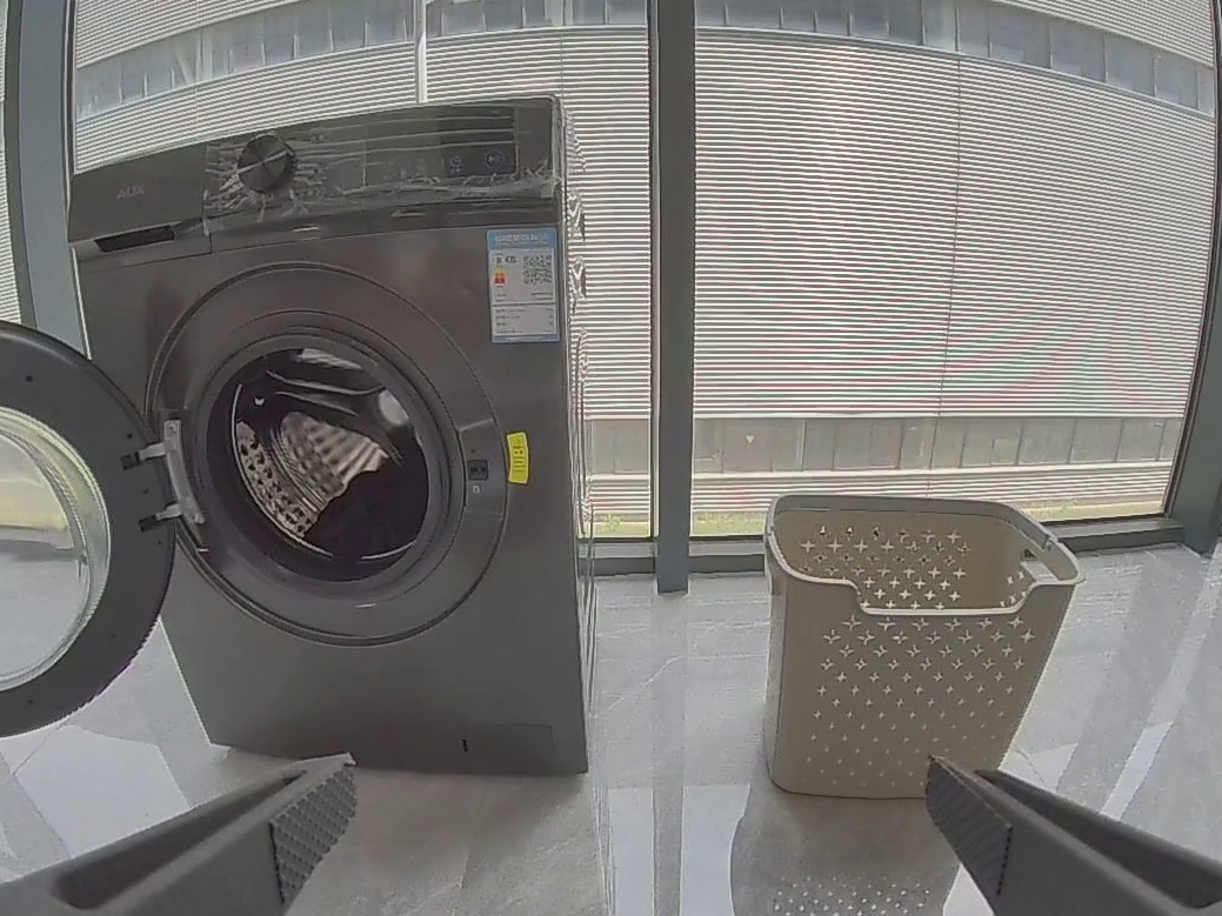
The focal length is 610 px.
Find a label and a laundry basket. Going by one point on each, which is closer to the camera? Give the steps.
Label: pixel (525, 253), depth ≈ 56.4 cm
Laundry basket: pixel (917, 617), depth ≈ 62.9 cm
Depths: 56.4 < 62.9
Closer to the camera: label
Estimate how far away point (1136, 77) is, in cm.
101.7
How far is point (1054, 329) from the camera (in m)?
1.224
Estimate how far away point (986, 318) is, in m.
1.214
